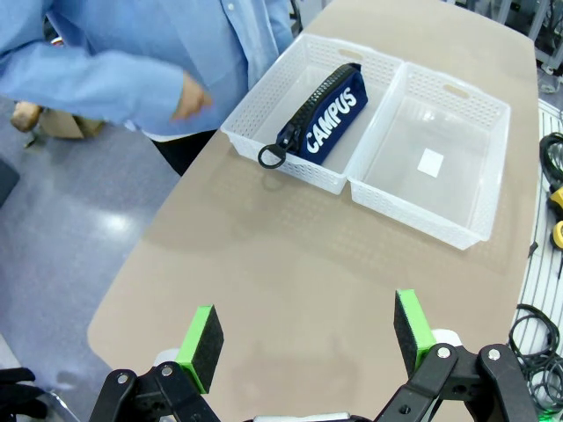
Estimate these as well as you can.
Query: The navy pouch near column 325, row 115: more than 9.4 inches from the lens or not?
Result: yep
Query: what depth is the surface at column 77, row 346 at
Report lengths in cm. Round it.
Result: Estimated at 135 centimeters.
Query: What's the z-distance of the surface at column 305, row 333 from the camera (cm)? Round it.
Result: I'd estimate 42 centimeters.
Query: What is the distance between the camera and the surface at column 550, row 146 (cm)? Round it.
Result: About 62 centimeters.
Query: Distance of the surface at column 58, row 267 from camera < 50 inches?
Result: nope
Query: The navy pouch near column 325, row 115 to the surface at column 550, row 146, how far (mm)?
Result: Estimated: 644 millimeters.
